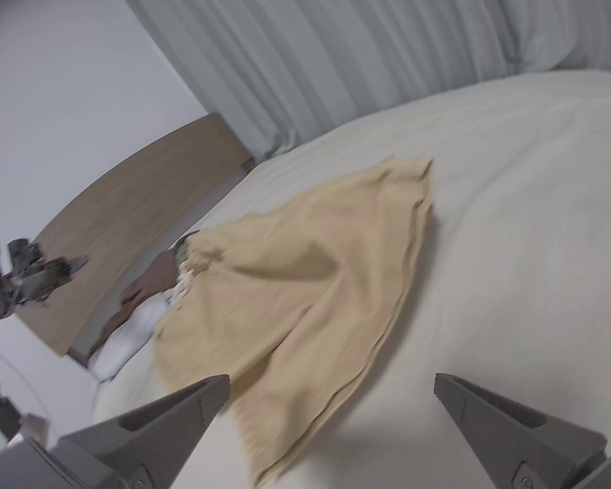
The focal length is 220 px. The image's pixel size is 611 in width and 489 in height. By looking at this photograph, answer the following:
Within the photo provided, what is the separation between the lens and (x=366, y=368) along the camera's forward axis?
0.376 ft

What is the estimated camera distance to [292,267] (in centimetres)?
21.1

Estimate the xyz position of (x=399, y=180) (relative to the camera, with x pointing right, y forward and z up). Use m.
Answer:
(0.070, 0.156, 0.050)

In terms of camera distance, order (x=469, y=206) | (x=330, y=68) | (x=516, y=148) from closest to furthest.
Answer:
1. (x=469, y=206)
2. (x=516, y=148)
3. (x=330, y=68)

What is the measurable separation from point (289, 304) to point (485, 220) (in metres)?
0.189

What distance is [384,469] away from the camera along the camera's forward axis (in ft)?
0.235

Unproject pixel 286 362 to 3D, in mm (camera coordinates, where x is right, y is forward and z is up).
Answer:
(-15, 150, -86)

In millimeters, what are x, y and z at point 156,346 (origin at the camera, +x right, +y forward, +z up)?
(-262, 320, -167)

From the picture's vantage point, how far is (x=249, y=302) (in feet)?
0.809

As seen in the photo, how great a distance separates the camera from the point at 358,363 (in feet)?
0.393

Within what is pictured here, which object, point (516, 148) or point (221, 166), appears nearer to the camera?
point (516, 148)

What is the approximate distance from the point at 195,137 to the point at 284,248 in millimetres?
1323

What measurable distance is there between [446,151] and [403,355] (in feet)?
1.034

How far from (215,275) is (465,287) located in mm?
352

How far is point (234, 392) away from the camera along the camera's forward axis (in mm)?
157

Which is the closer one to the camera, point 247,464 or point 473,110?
point 247,464

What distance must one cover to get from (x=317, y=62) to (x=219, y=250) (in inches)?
43.40

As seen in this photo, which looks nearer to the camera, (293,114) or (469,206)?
(469,206)

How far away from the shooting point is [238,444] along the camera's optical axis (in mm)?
124

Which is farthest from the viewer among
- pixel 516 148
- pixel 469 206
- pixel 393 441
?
pixel 516 148

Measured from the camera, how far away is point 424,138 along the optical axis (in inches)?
14.81

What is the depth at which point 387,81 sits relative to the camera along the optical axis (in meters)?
0.863

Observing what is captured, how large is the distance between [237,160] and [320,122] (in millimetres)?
570
